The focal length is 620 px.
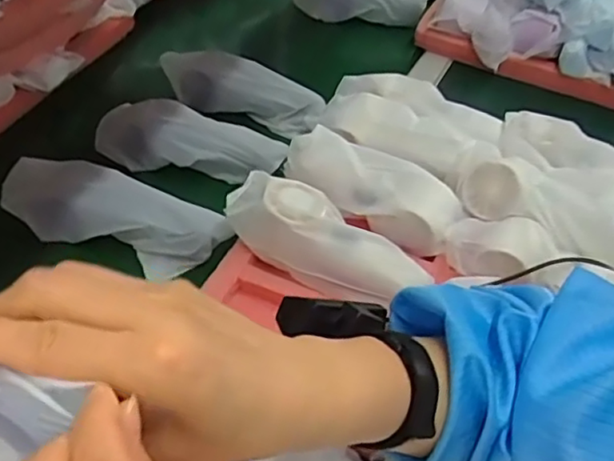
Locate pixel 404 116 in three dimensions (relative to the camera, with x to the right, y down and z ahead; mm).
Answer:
(97, -113, 614)

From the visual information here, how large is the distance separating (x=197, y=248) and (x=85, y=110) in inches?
17.34

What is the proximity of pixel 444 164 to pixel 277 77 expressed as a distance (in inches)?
9.05

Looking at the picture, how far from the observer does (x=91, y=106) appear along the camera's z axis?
0.874m

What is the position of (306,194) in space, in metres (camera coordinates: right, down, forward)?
(0.000, -0.030, 0.516)

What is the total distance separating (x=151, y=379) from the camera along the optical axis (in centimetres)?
21.6

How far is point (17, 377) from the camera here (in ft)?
0.700

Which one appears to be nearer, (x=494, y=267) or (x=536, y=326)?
(x=536, y=326)

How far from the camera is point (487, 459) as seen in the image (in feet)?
1.141

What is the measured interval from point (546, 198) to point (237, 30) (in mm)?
705

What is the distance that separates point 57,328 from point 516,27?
77.2 centimetres

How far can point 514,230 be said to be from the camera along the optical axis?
0.525m

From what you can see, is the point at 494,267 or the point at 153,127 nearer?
the point at 494,267

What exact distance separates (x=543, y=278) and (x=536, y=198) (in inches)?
3.22

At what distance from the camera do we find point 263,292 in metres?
0.507

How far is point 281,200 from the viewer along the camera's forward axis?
504 mm

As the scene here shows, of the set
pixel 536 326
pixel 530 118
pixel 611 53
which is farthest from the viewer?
pixel 611 53

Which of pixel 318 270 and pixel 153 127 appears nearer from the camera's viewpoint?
pixel 318 270

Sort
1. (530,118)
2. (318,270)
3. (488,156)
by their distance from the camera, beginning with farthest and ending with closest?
(530,118) > (488,156) > (318,270)

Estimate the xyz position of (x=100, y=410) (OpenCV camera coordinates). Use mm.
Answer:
(-67, 59, 202)

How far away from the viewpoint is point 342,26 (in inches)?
38.37

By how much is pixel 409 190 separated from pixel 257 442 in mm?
343

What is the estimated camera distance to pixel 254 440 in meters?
0.246
